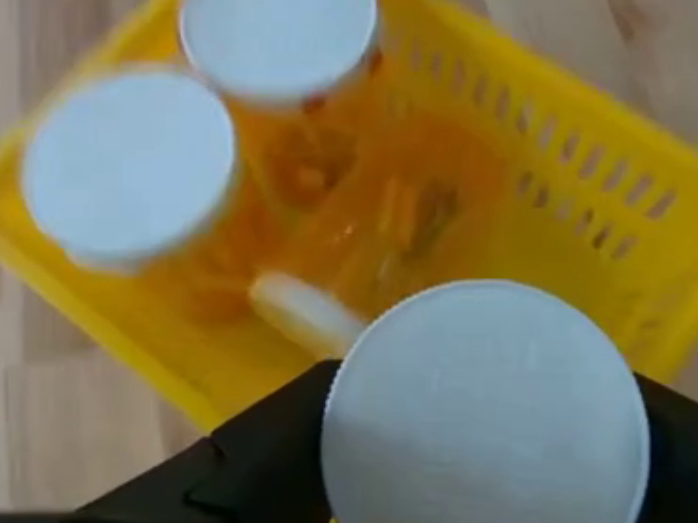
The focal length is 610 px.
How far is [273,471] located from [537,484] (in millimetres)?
34

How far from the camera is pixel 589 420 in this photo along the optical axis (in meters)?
0.08

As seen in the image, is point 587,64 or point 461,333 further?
point 587,64

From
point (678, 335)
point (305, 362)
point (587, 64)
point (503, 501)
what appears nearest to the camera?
point (503, 501)

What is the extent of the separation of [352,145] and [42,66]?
0.443 feet

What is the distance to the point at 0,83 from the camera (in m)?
0.23

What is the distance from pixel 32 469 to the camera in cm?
18.3

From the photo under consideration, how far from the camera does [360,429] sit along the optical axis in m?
0.08

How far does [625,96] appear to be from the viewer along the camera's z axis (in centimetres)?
20.5

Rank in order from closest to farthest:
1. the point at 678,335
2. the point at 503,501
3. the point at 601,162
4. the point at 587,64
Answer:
the point at 503,501, the point at 678,335, the point at 601,162, the point at 587,64

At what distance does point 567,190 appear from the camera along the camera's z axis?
0.17 meters

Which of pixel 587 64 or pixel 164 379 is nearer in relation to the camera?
pixel 164 379

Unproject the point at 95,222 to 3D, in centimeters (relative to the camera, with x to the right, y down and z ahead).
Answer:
(-5.0, -0.8, 13.0)

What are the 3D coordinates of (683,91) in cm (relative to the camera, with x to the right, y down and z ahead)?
(11.7, -6.0, 20.3)

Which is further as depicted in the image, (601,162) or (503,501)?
(601,162)

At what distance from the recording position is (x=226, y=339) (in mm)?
184

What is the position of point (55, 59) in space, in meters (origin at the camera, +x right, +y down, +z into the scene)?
(-0.102, -0.071, 0.232)

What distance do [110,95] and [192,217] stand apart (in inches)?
1.40

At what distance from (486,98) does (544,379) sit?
0.333ft

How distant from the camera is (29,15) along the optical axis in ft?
0.79

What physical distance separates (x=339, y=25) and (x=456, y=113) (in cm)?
4.5

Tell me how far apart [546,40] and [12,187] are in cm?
17.3

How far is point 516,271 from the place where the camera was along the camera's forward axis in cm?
18.4
